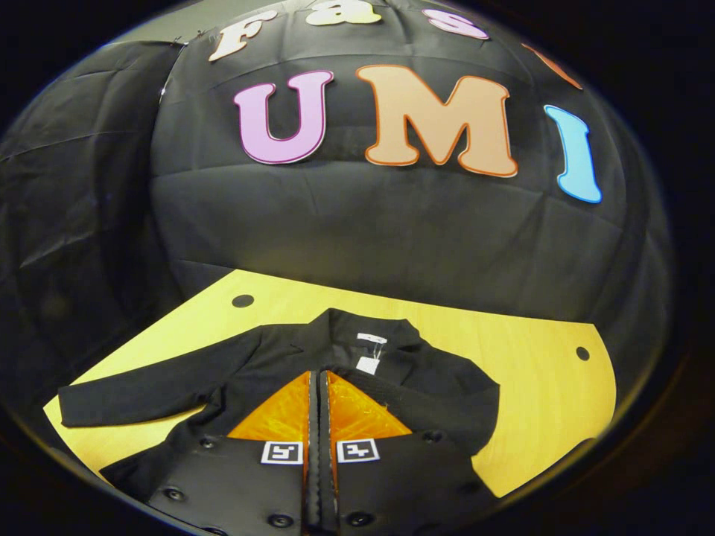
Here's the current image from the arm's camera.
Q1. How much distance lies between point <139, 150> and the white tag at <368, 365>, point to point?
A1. About 1.113 m

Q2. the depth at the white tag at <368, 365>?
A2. About 0.376 m

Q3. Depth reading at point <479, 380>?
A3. About 0.322 m

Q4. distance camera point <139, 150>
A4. About 0.551 m

